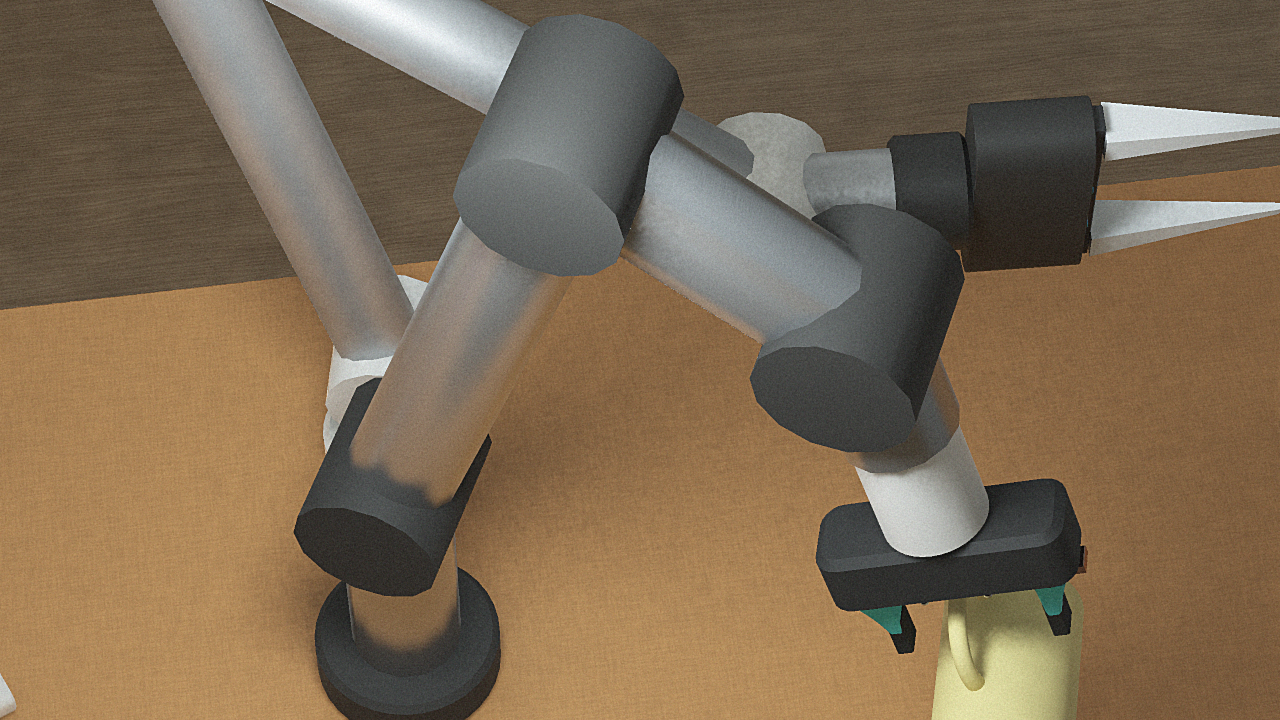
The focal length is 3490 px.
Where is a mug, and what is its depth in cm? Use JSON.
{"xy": [1007, 659], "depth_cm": 184.1}
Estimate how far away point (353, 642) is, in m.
2.046
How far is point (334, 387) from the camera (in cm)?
204.0
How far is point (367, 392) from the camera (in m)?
1.922
